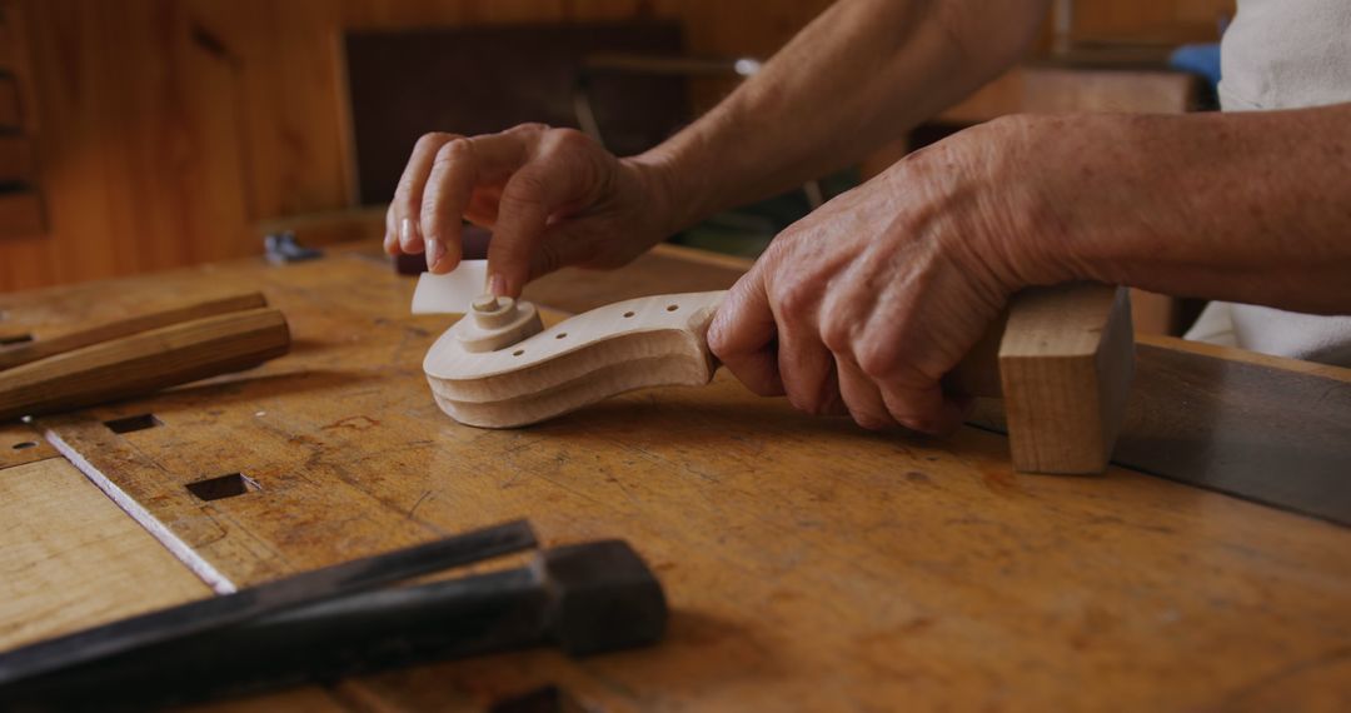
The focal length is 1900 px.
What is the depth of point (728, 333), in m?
0.66
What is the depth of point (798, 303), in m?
0.64
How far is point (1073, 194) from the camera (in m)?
0.60
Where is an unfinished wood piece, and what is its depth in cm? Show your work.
Position in the image: (672, 344)
Edges: (428, 355), (1131, 372)
Apparent size = √((1131 - 428)² + (372 - 355)²) = 703 px
Physical size ≈ 25.0 cm
Depth = focal length · physical size / apparent size = 1900 · 25.0 / 703 = 67.6 cm
